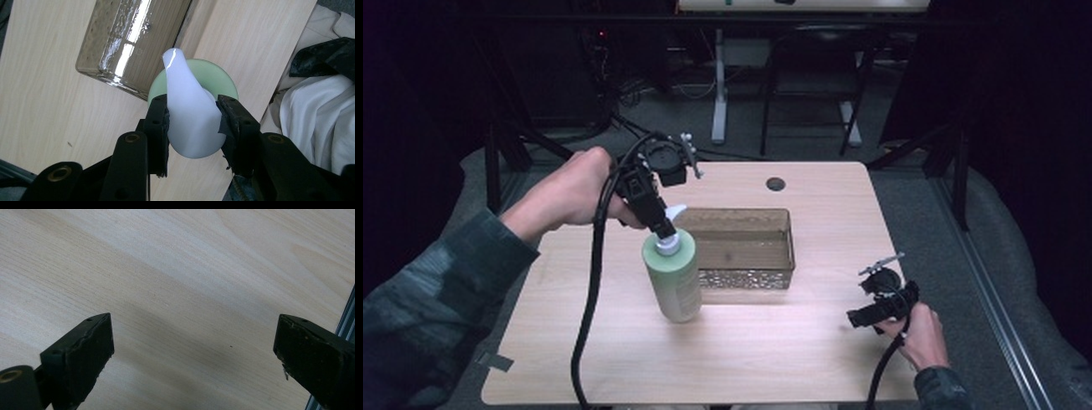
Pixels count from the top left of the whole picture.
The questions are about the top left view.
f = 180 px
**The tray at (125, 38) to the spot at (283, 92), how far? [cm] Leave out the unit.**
37.8

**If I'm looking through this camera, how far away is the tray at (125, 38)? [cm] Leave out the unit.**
38.5

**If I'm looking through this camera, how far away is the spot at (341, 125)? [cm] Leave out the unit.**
34.4

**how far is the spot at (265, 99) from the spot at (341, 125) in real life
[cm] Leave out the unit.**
14.4

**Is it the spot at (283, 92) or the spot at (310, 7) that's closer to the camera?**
spot at (310, 7)

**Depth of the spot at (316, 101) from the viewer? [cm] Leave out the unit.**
37.0

